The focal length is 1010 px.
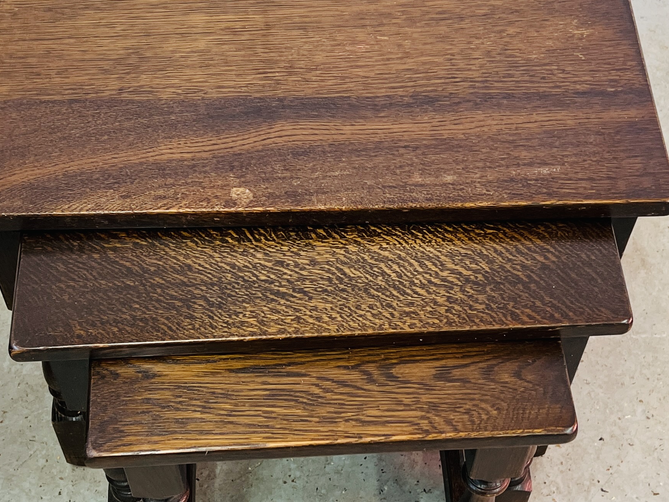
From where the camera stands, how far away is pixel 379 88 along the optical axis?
1149 millimetres

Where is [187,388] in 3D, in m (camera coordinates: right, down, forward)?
(-0.15, 0.14, 1.04)

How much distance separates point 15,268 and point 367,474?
650 millimetres

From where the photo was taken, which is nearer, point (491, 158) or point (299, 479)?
point (491, 158)

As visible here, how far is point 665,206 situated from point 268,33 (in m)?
0.49

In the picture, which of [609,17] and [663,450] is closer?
[609,17]

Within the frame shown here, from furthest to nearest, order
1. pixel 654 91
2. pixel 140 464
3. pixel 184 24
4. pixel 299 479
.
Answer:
pixel 654 91 → pixel 299 479 → pixel 184 24 → pixel 140 464

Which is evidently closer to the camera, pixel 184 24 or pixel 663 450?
pixel 184 24

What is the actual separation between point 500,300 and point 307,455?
0.26m

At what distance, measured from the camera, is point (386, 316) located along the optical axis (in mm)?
1036

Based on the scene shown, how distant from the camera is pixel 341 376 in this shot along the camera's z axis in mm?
1059

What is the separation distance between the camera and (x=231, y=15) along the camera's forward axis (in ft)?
4.00

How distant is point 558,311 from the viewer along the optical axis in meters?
1.05

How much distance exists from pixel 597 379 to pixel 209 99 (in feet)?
2.76

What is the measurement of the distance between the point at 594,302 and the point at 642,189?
132mm

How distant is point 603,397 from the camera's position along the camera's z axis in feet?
5.29

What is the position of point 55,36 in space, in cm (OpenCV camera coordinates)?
(-33, -25, 119)

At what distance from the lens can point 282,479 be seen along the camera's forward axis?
1.52 metres

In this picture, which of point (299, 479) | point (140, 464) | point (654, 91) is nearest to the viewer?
point (140, 464)

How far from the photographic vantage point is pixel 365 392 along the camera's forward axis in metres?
1.05

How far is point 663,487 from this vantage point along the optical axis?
1.52m

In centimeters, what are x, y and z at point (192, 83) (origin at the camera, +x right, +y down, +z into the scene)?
(-16, -19, 115)

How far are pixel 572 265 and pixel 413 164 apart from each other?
20cm
